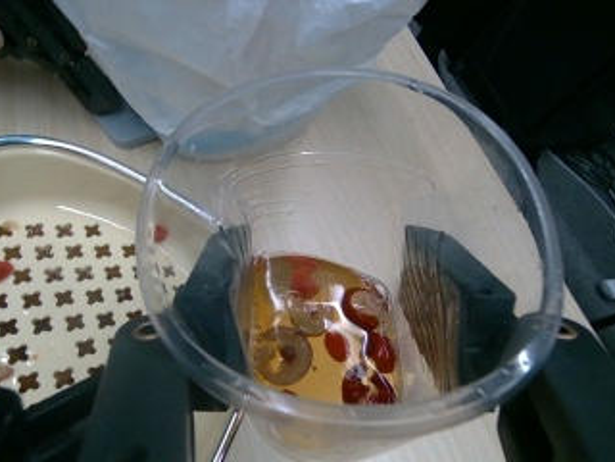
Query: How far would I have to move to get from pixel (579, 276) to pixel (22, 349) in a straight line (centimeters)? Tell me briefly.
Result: The distance is about 172.6 cm.
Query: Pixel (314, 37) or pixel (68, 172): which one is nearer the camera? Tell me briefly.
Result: It looks like pixel (68, 172) is nearer.
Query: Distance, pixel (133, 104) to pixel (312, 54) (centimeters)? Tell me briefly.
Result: About 13.1 cm apart.
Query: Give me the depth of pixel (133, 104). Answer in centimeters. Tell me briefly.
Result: Approximately 28.9 cm.
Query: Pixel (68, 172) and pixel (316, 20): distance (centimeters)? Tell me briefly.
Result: I get 15.6 cm.
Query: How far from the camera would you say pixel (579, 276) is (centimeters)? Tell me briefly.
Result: About 150.3 cm.
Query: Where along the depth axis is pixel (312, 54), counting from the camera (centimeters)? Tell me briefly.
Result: Estimated at 25.9 cm.
